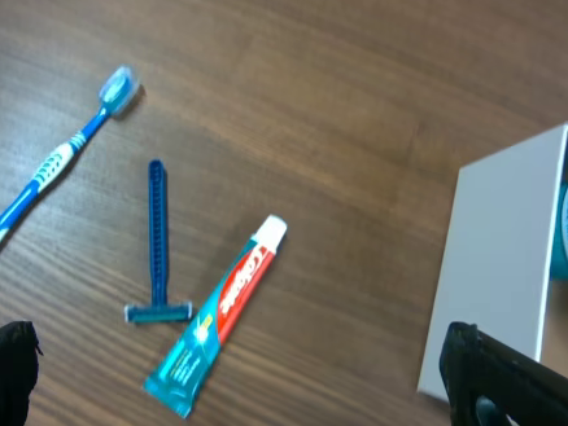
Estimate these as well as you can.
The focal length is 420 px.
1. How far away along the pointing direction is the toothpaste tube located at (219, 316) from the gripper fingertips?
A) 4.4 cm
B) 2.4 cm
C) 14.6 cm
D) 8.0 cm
C) 14.6 cm
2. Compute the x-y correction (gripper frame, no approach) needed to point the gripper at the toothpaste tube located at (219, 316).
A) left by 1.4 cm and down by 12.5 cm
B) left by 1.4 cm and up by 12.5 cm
A) left by 1.4 cm and down by 12.5 cm
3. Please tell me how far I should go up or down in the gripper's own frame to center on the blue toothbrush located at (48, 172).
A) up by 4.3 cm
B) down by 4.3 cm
B) down by 4.3 cm
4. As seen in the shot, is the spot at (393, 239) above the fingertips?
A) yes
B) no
A) yes
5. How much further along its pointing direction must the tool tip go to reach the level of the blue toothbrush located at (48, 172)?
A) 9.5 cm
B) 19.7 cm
B) 19.7 cm
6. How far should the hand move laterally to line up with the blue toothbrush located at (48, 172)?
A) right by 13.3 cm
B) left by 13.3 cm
B) left by 13.3 cm
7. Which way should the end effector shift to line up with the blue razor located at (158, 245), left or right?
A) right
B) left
B) left
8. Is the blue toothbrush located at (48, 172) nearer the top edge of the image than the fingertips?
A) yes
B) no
A) yes
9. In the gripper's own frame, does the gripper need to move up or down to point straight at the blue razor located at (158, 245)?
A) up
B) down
B) down
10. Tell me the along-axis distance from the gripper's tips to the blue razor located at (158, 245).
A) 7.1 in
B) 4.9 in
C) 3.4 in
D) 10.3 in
A) 7.1 in
